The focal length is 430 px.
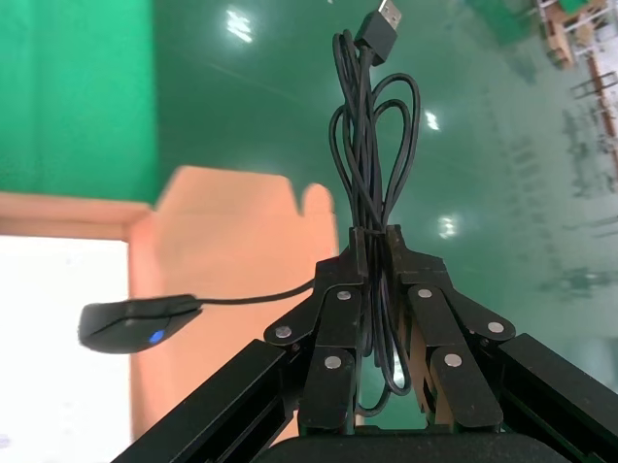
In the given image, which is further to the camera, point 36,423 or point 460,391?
point 36,423

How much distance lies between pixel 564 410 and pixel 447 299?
1.53 inches

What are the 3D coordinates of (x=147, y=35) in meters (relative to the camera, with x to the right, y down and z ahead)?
(-0.187, -0.229, 0.515)

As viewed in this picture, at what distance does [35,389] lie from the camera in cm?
36.3

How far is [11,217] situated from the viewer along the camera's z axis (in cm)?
37.5

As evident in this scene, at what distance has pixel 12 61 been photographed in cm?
41.6

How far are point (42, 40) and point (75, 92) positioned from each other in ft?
0.177

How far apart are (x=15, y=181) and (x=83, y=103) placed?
0.346 feet

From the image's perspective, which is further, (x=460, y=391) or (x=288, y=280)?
(x=288, y=280)

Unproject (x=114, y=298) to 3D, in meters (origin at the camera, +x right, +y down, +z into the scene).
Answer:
(-0.179, 0.062, 0.410)

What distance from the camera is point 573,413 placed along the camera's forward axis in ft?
0.238

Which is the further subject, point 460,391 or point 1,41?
point 1,41

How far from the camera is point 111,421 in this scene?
389 millimetres

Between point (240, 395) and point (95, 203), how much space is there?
336 millimetres

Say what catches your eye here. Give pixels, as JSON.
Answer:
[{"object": "mouse", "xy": [133, 322]}]

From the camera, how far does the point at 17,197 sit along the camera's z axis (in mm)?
339

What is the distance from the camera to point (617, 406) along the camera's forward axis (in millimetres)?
71

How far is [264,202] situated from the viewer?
0.482 metres
